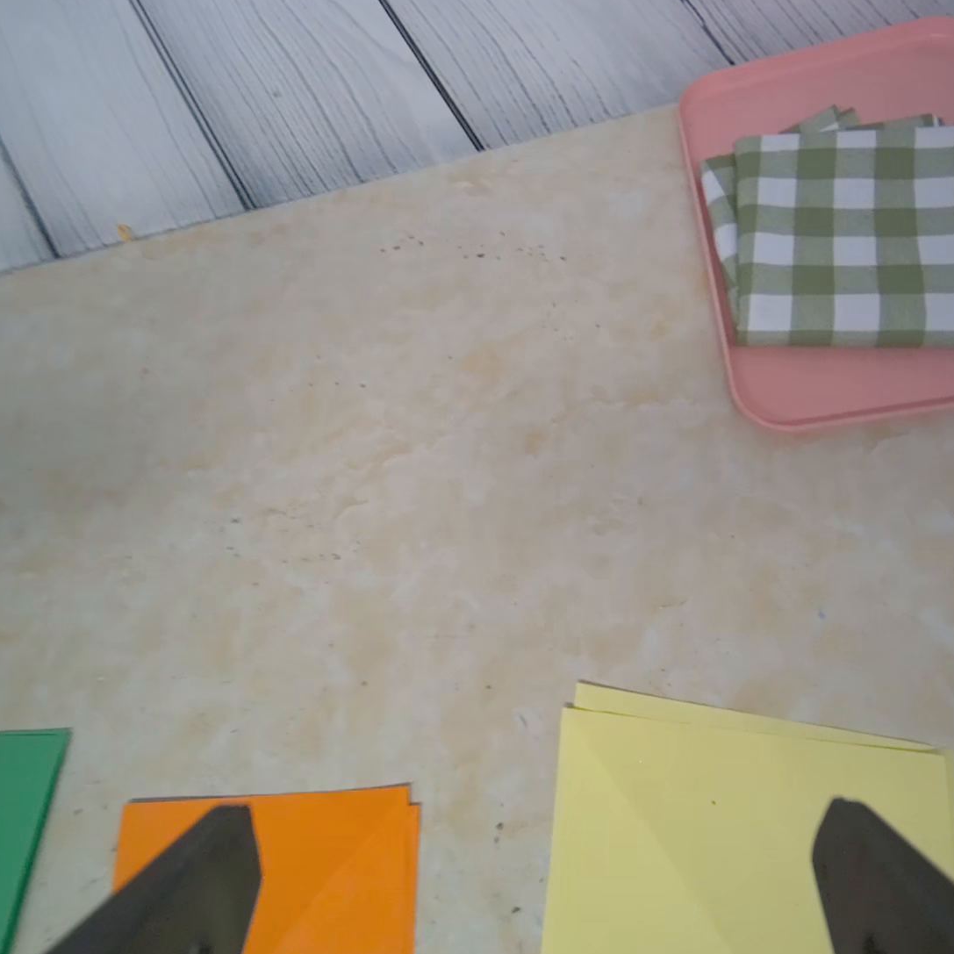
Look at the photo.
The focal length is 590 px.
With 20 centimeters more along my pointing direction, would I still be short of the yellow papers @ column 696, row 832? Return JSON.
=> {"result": false}
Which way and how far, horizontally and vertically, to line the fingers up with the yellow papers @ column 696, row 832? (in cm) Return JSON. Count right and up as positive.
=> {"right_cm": 7.7, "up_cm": -19.6}
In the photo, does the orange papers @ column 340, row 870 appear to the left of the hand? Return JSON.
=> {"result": true}
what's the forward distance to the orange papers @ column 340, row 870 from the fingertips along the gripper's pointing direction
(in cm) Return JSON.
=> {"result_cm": 13.9}
